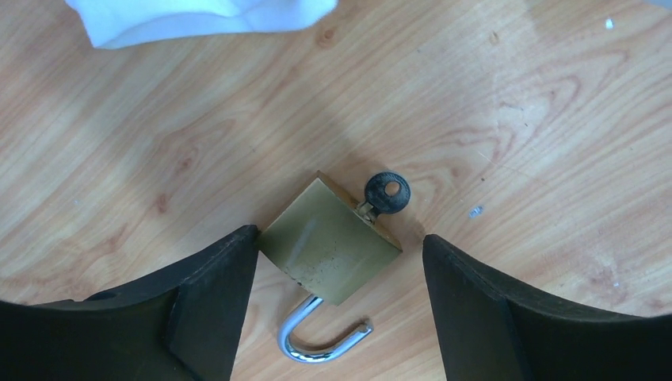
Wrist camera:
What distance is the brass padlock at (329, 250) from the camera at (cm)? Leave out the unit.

13.9

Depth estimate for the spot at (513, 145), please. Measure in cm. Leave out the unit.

13.8

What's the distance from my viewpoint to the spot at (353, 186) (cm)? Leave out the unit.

14.4

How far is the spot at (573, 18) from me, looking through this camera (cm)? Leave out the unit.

12.1

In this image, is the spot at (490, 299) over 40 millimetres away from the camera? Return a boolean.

true

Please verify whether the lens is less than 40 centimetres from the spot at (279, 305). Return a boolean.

true

